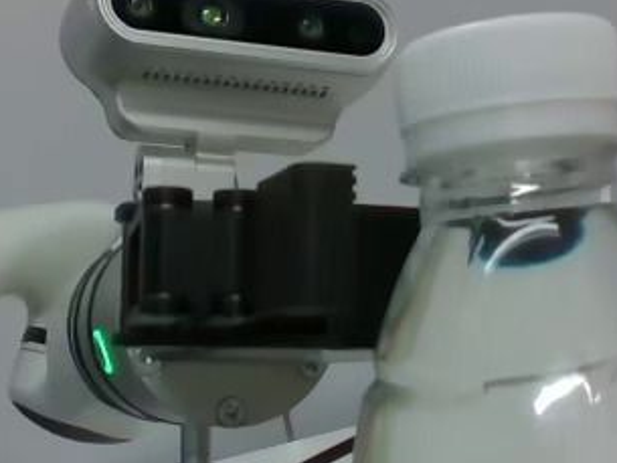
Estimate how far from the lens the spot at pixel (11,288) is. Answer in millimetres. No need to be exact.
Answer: It's roughly 424 mm from the lens.
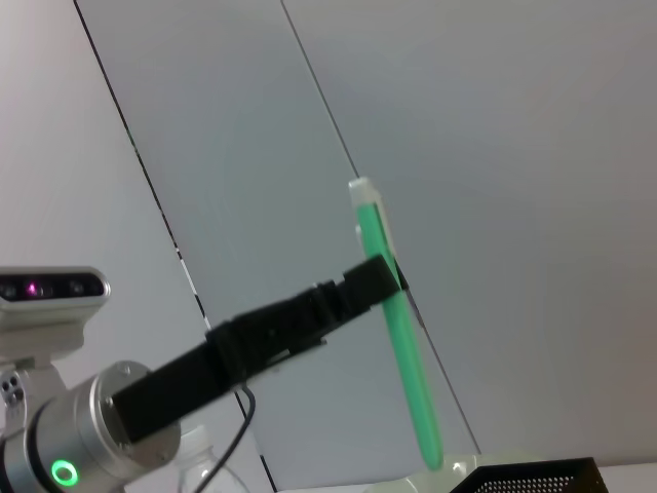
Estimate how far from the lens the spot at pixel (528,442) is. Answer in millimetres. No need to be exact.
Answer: It's roughly 608 mm from the lens.
